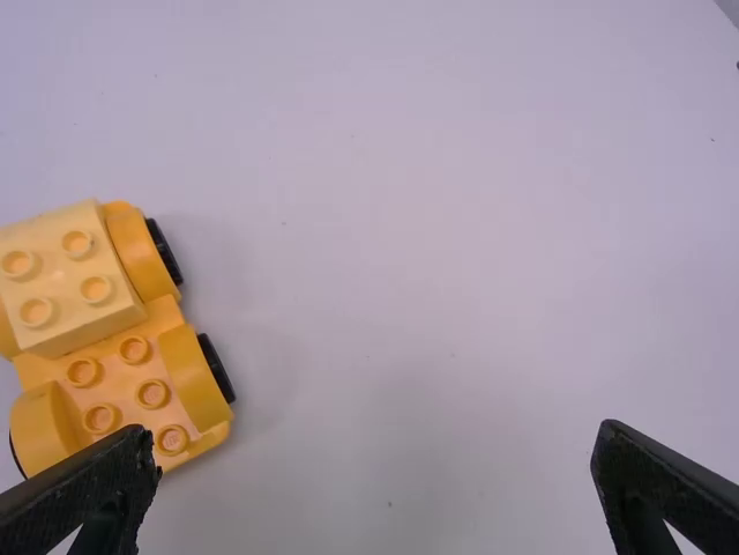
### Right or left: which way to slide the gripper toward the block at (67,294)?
left

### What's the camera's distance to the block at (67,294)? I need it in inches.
5.2 inches

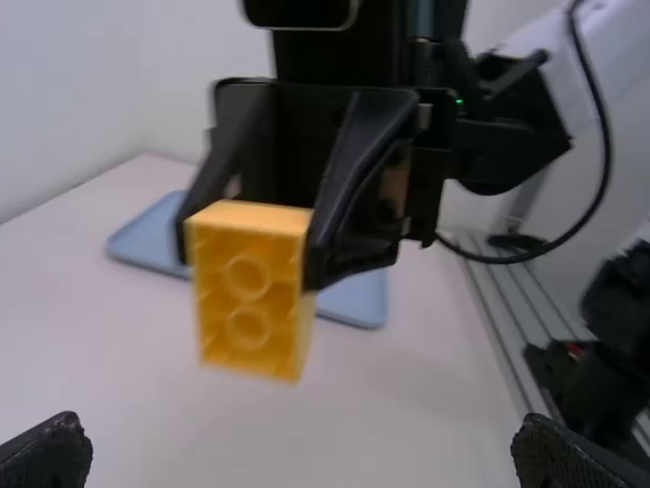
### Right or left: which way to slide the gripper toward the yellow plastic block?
left

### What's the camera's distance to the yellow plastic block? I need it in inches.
4.5 inches

